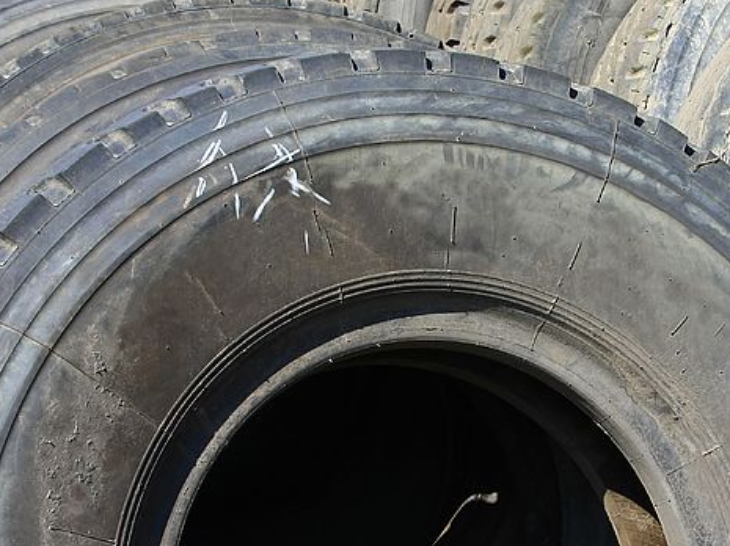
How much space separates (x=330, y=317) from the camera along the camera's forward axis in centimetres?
265

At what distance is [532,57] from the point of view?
14.8 feet

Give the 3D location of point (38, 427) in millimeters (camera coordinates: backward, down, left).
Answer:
(-2415, 246, 515)

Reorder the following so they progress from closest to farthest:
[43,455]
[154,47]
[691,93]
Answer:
[43,455], [154,47], [691,93]

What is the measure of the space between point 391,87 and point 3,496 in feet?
3.20

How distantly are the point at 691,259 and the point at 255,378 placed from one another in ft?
2.77

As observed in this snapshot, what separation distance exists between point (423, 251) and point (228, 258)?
36cm

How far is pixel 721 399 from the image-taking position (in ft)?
9.10

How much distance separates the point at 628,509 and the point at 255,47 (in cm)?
123

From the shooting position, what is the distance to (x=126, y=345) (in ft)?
8.14

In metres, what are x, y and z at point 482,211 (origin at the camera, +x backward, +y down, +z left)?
(-2.71, -0.11, -0.21)

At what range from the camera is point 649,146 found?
281cm

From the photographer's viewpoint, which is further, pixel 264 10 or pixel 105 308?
pixel 264 10

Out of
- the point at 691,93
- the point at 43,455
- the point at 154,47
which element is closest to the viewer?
the point at 43,455

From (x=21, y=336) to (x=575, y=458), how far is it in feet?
3.84

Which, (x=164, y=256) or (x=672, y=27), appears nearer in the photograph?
(x=164, y=256)

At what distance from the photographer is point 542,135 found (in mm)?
2751

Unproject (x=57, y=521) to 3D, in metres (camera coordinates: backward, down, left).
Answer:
(-2.41, 0.39, 0.49)

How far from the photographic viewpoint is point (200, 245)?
100.0 inches

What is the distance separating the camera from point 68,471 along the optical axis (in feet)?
7.95

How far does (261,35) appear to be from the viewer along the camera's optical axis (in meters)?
3.35

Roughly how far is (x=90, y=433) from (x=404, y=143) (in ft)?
2.44

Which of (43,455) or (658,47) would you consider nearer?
(43,455)
